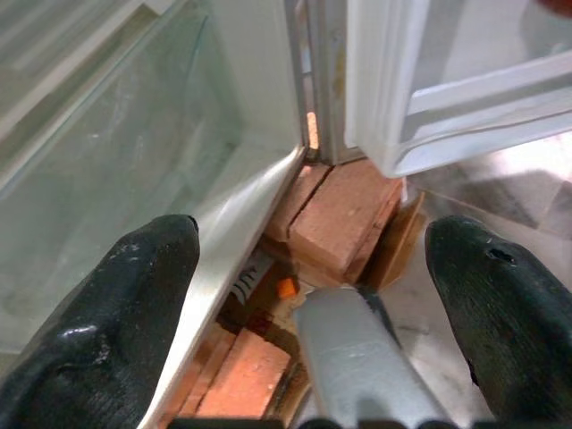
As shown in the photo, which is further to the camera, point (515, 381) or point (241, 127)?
point (241, 127)

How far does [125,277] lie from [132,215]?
13.41 inches

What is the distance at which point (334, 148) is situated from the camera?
48.2 cm

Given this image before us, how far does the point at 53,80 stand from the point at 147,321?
238mm

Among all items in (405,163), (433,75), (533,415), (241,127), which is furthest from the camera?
(241,127)

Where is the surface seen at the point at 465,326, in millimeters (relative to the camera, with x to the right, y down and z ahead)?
(41, 26, 83)

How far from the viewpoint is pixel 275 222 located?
503 mm

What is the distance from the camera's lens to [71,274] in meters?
0.338

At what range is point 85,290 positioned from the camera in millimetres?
63

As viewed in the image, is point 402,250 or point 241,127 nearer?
point 241,127

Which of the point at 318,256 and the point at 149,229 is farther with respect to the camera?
the point at 318,256

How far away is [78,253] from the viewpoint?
13.19 inches

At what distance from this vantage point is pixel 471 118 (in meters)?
0.350

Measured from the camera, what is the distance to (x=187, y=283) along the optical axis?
0.313 ft

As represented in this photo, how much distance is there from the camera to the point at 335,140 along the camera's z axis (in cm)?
46.7

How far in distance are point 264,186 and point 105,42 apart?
0.246m

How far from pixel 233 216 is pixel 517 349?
1.308 feet

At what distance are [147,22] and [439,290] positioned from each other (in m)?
0.300

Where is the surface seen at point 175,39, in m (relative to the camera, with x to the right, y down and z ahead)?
(-0.101, -0.157, 0.328)

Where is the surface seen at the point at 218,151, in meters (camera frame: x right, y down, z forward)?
(-0.090, -0.081, 0.476)

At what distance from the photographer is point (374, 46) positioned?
12.02 inches

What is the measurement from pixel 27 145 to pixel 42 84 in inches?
1.64

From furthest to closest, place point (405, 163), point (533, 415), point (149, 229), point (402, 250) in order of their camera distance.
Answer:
point (402, 250)
point (405, 163)
point (149, 229)
point (533, 415)
